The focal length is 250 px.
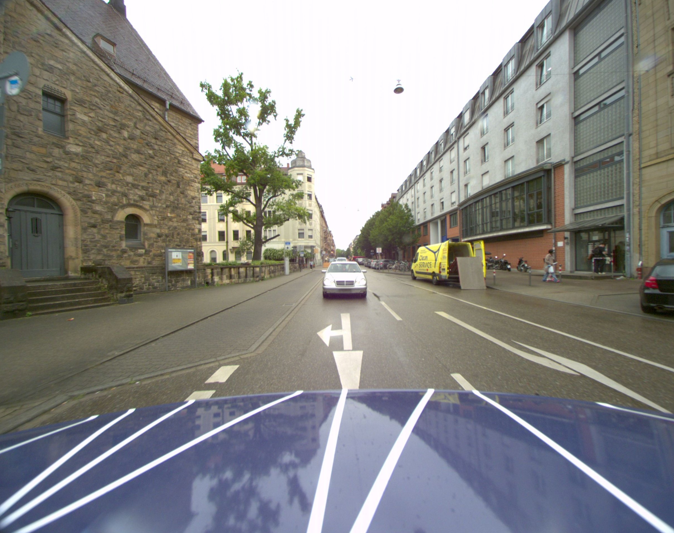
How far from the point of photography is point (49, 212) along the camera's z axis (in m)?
10.7

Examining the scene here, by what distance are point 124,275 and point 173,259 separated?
3254 millimetres

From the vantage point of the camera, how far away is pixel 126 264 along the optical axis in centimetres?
1059

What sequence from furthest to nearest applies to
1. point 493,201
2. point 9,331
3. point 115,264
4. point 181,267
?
point 493,201 > point 181,267 > point 115,264 > point 9,331

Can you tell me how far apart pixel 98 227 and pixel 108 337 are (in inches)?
256

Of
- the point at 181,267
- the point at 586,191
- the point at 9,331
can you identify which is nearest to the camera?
the point at 9,331

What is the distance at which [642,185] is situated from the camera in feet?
37.9

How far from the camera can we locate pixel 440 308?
838cm

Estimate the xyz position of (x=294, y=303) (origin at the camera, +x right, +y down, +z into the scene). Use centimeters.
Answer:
(-157, 139, 966)

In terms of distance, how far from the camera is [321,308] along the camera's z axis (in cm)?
866

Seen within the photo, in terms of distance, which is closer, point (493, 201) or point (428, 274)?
point (428, 274)

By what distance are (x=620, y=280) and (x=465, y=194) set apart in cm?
1867

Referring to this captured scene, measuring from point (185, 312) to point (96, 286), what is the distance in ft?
11.5

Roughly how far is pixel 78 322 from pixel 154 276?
4.96 meters

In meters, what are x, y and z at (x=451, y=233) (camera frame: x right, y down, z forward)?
(15.07, -4.32, 32.89)

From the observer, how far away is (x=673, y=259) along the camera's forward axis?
1080cm

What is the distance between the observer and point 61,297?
7857 mm

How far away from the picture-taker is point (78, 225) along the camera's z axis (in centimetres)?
931

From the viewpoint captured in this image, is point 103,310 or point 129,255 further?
point 129,255

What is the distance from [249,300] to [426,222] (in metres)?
37.7

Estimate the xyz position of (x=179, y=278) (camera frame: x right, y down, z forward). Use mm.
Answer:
(-7453, 587, 12393)

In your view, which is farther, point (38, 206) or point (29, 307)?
point (38, 206)

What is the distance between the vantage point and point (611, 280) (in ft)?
40.4
